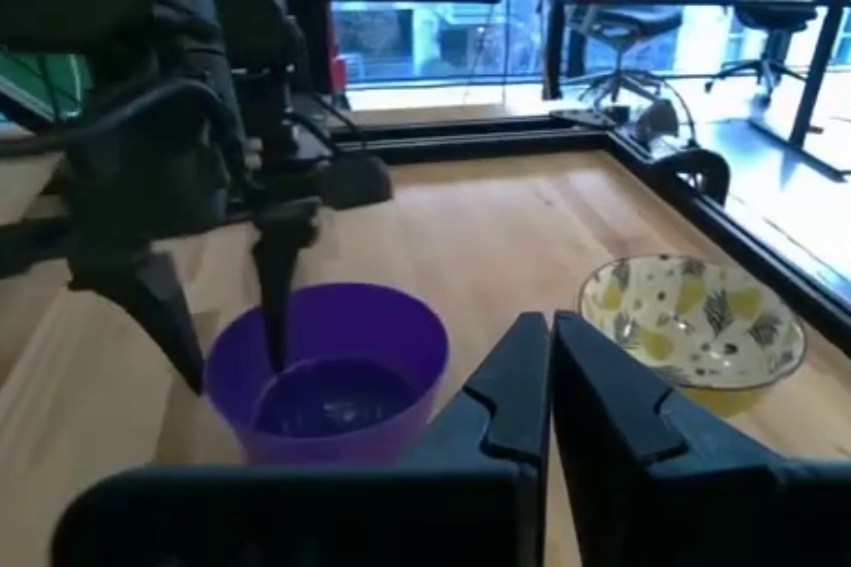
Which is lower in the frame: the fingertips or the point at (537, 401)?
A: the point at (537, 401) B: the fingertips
A

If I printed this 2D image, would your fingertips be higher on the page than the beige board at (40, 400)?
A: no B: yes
B

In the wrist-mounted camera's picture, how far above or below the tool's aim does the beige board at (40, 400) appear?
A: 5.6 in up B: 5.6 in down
B

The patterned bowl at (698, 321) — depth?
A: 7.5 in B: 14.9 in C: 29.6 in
B

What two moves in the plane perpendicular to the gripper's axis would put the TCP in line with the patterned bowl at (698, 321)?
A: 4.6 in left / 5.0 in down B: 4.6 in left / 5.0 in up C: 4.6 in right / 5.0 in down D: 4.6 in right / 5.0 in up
C

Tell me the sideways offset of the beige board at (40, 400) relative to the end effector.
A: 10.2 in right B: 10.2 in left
B

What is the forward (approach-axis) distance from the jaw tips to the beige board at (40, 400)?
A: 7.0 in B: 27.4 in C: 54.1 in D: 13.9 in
A

